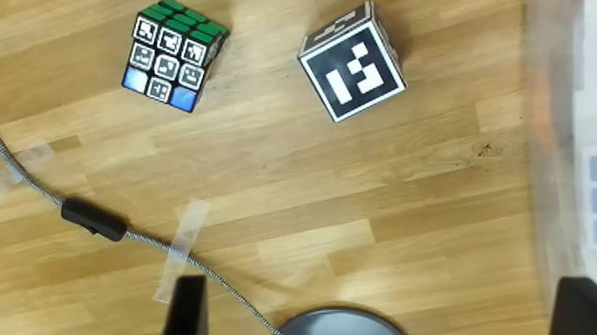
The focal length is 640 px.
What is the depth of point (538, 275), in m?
0.553
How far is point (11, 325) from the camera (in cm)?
67.0
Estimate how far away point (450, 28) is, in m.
0.462
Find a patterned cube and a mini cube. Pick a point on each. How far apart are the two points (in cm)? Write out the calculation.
Patterned cube: pixel (178, 38), depth ≈ 43.4 cm
Mini cube: pixel (347, 53), depth ≈ 42.5 cm
Difference in the image plane ≈ 11.5 cm
Depth difference = 43.4 - 42.5 = 0.9 cm
Straight-line distance = sqrt(difference in the image plane^2 + depth difference^2) = sqrt(11.5^2 + 0.9^2) = 11.5 cm
